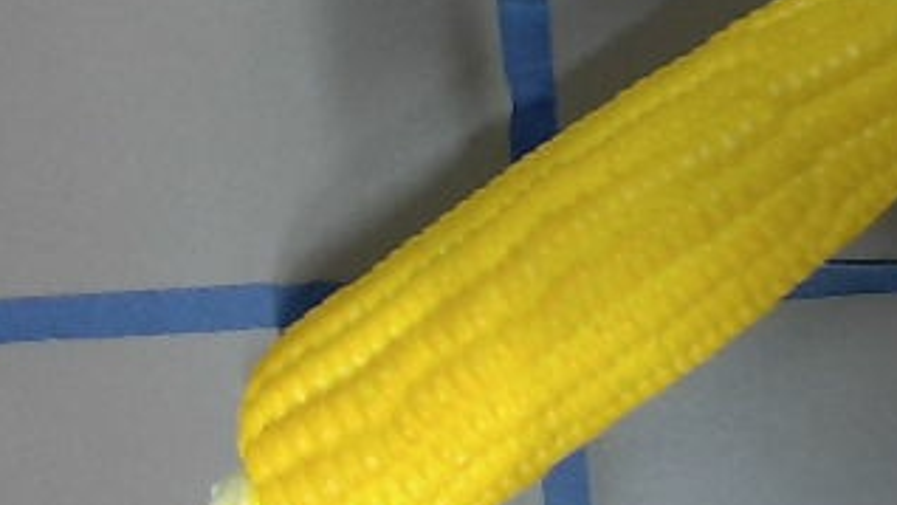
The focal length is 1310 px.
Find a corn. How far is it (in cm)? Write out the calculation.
Location: (661, 224)
Edge pixels: (588, 118), (741, 330)
Span in pixels = sqrt((741 - 588)**2 + (330 - 118)**2) = 261 px
True span ~ 4.6 cm
Depth = focal length * true span / span in pixels = 1310 * 4.6 / 261 = 23.1 cm
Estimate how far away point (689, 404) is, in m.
0.28
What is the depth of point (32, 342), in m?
0.28
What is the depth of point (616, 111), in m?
0.23
